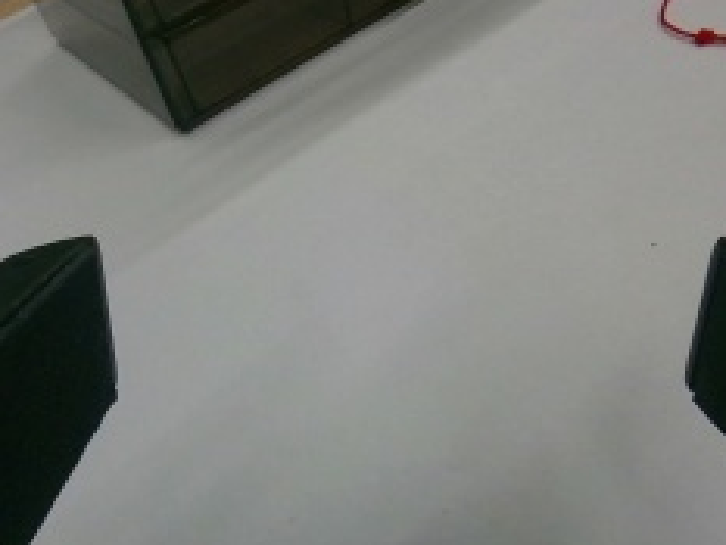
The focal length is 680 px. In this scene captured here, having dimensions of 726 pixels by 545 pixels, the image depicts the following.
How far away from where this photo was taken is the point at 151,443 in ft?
0.508

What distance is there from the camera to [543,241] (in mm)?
177

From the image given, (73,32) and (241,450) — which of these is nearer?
(241,450)

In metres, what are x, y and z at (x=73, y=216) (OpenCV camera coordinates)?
(-0.097, -0.019, 0.225)

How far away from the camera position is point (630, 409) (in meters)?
0.139

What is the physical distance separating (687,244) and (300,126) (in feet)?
0.430

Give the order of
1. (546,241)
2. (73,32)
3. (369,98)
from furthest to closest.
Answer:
(73,32) → (369,98) → (546,241)

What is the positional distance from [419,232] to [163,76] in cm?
10.9

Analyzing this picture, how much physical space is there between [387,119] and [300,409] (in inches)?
4.52

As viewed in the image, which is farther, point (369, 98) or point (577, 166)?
point (369, 98)

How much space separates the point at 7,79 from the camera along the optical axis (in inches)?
12.35

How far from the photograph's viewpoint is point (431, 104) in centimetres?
23.1

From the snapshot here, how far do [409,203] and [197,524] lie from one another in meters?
0.105

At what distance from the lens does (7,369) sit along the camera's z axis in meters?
0.072

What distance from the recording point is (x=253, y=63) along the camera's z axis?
9.86 inches

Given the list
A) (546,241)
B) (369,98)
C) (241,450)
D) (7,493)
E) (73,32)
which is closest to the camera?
(7,493)

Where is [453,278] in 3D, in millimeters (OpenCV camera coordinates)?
(23, 2, 174)

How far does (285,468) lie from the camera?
0.144 metres

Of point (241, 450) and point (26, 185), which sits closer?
point (241, 450)

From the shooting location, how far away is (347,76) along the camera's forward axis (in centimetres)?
25.5

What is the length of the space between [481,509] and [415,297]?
5.8cm

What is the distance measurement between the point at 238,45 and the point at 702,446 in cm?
19.5

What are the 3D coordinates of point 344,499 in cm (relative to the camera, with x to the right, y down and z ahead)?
(-0.4, 4.6, 13.6)
